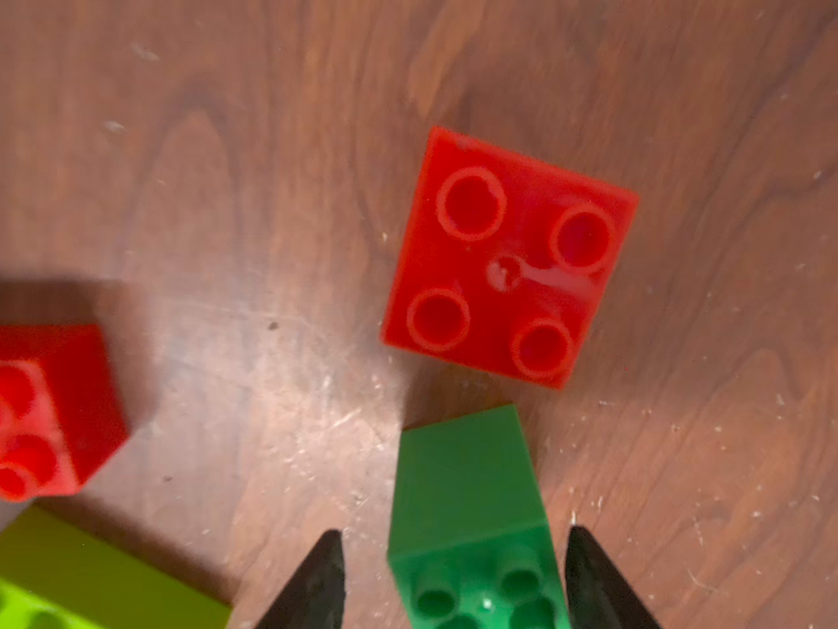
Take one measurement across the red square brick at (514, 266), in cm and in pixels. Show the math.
Real size ≈ 3.2 cm
Endpoints: (405, 234), (603, 292)
Apparent size = √((603 − 405)² + (292 − 234)²) = 206 px
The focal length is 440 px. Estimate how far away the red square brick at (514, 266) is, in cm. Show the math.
Distance = focal length × real size / apparent size = 440 × 3.2 / 206 = 6.8 cm
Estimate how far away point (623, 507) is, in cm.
13.4
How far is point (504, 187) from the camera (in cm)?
6.4
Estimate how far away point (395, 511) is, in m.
0.093
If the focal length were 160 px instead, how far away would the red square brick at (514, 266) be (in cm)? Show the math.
Distance = focal length × real size / apparent size = 160 × 3.2 / 206 = 2.5 cm
